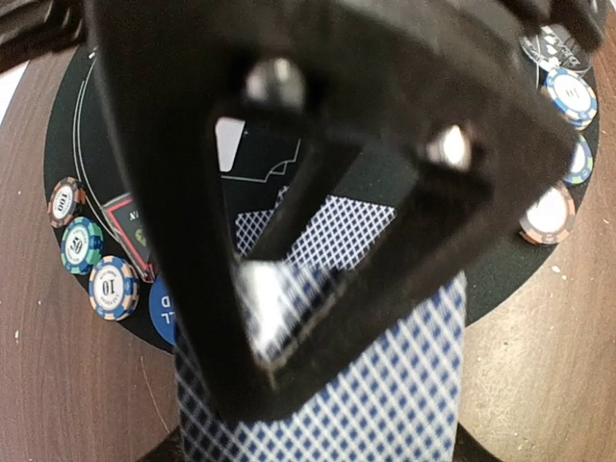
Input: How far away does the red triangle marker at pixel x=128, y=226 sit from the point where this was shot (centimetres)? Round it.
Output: 18 cm
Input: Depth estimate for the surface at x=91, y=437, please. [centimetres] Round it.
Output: 17 cm
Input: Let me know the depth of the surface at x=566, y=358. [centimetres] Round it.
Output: 13 cm
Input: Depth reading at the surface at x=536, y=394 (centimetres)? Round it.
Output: 13 cm
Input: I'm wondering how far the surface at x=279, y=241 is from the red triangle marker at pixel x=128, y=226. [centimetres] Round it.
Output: 13 cm
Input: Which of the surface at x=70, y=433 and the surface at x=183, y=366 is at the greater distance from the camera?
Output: the surface at x=70, y=433
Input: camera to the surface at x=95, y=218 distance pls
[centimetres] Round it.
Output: 20 cm
